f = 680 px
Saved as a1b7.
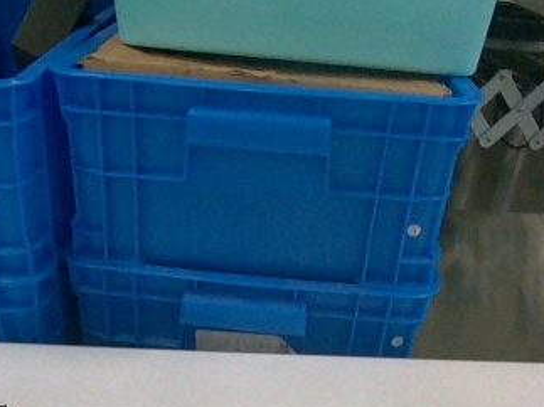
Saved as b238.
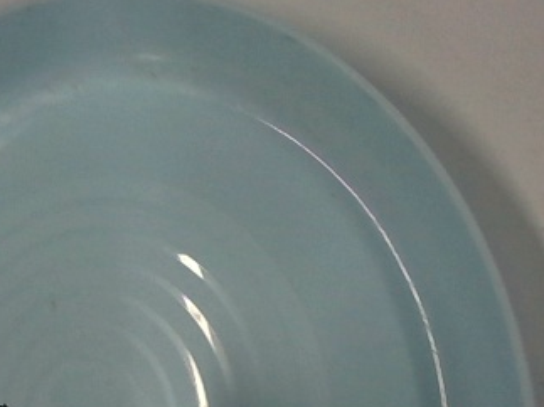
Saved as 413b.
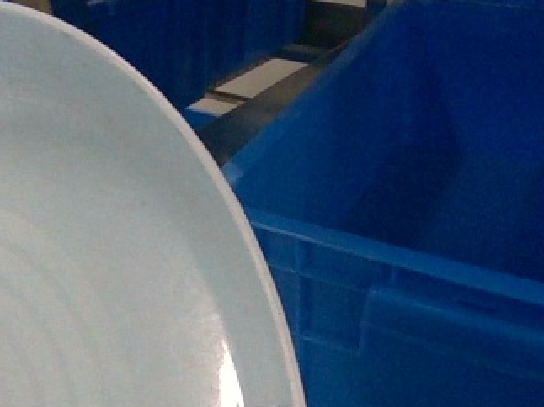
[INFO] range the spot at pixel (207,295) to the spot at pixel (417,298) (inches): 10
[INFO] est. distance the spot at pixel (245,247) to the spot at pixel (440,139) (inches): 27
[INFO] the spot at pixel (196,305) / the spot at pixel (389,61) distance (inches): 23
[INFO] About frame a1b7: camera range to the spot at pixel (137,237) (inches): 21
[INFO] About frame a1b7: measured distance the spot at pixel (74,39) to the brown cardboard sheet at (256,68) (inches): 7
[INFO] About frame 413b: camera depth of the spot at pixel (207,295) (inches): 4
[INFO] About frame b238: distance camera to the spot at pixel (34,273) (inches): 6
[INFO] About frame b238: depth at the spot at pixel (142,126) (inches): 6
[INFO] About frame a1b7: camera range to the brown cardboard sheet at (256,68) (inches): 22
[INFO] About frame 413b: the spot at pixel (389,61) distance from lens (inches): 26
